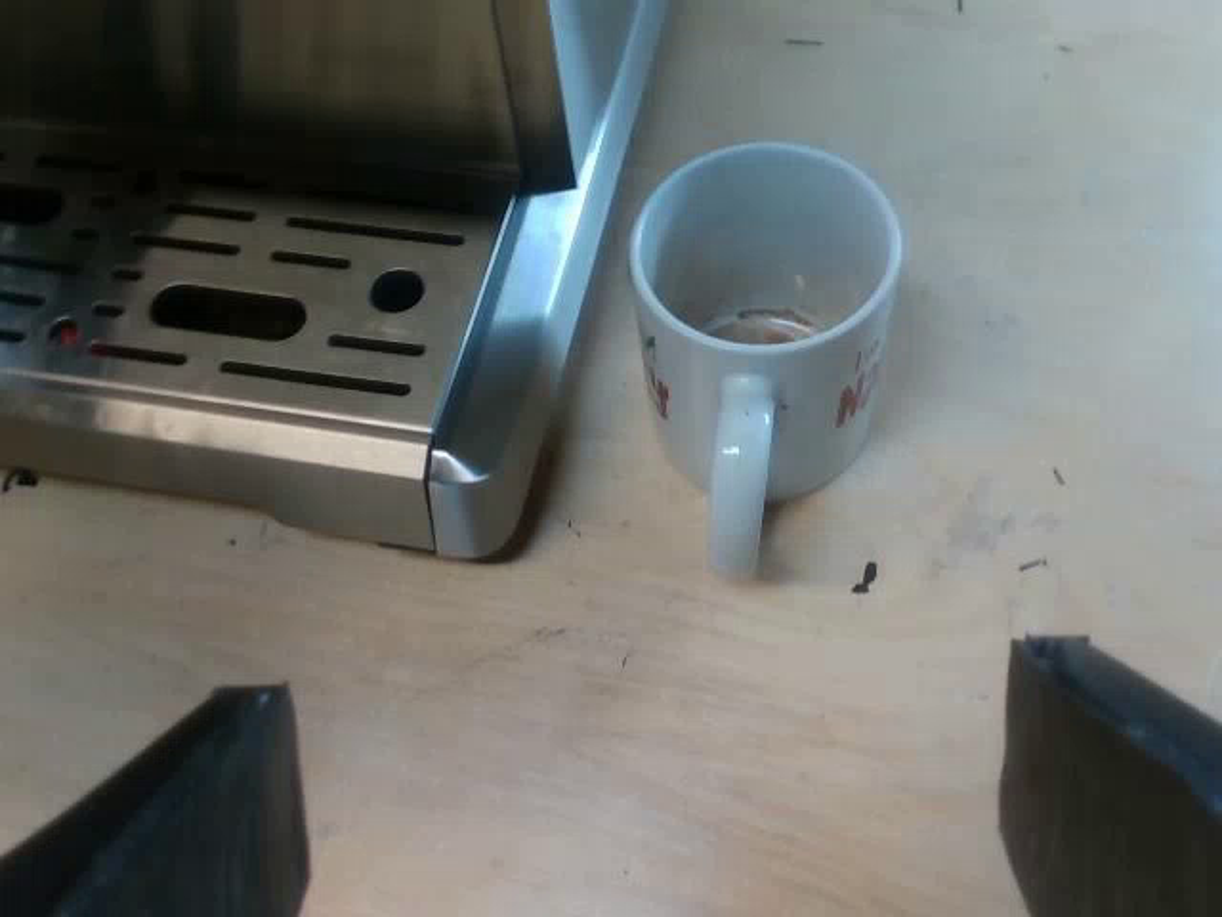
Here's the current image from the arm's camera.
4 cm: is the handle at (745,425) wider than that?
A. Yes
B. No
B

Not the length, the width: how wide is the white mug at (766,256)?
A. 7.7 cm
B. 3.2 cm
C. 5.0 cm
A

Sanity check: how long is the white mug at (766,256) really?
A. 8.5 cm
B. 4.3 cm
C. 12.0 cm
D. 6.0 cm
C

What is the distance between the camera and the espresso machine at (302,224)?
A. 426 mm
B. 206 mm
A

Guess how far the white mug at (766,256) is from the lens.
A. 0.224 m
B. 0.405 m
B

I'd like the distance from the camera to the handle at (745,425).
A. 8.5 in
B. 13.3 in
B

